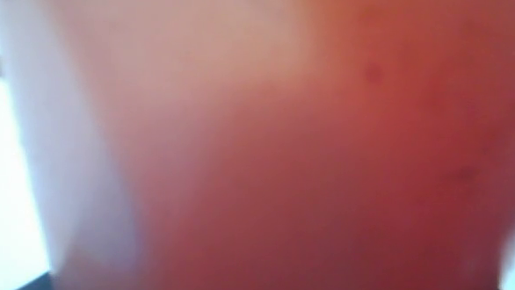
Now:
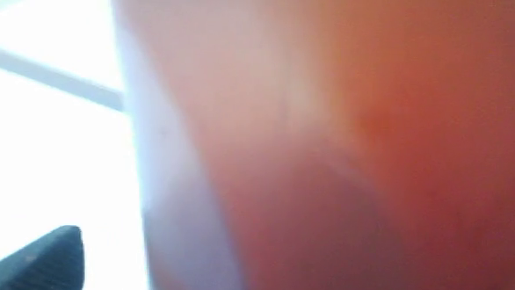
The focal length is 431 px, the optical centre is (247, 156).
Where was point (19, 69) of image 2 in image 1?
out of view
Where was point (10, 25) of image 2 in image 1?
out of view
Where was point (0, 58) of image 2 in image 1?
out of view
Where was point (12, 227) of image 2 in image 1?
out of view
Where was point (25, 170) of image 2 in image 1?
out of view
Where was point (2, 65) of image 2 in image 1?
out of view
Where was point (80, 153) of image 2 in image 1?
out of view
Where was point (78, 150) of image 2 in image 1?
out of view
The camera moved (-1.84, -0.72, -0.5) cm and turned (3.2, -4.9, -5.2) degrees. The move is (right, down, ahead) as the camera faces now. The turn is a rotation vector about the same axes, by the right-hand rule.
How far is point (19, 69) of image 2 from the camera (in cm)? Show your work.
In image 1: out of view, so can't triangulate
Estimated depth ~ 28.0 cm
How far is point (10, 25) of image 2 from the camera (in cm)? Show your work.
In image 1: out of view, so can't triangulate
Estimated depth ~ 32.1 cm
